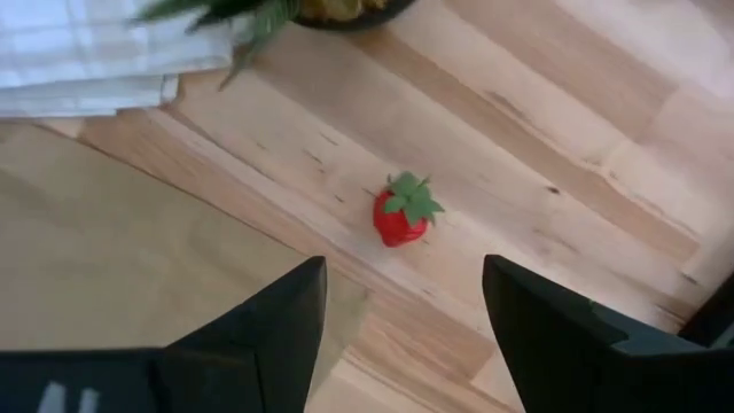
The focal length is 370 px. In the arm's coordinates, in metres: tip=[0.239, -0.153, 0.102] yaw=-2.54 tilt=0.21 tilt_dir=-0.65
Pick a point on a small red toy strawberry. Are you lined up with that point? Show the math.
Small red toy strawberry: at (400, 215)
Where the gripper would land: (405, 211)
Gap right in the image ≈ -0.003 m
Gap up in the image ≈ -0.002 m
Image right, in the arm's axes = (cos(yaw), sin(yaw)) = (cos(-2.54), sin(-2.54)) = (-0.824, -0.566)
Image up, in the arm's axes = (-sin(yaw), cos(yaw)) = (0.566, -0.824)
Move = gap right × image right + gap up × image up = -0.003 × (-0.824, -0.566) + (-0.002) × (0.566, -0.824) = (0.001, 0.003) m
Goal = tip + move = (0.239, -0.153) + (0.001, 0.003) = (0.240, -0.150) m
Distance to move = √(0.001² + 0.003²) = 0.003 m
Lined up (within 0.02 m)? 0.003 < 0.02, so yes
